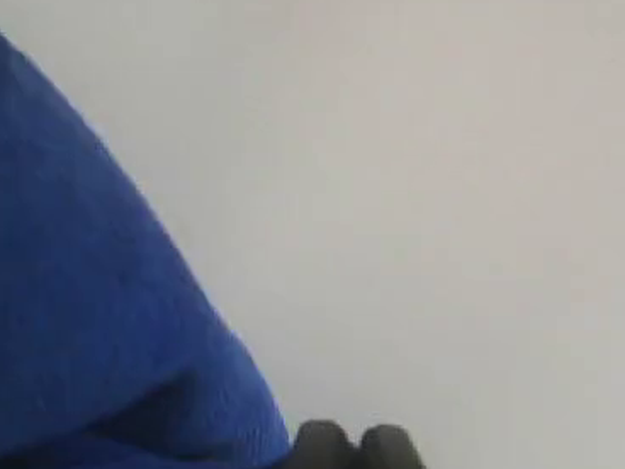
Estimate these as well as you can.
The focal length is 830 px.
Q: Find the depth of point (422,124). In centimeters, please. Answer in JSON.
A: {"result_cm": 28.9}
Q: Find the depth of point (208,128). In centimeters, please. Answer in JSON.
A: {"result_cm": 30.1}
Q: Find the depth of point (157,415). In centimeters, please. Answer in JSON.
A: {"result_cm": 14.5}
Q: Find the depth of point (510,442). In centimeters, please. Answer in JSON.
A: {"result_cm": 25.1}
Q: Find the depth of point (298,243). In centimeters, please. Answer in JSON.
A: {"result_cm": 28.2}
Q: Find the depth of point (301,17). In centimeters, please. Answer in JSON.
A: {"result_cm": 31.0}
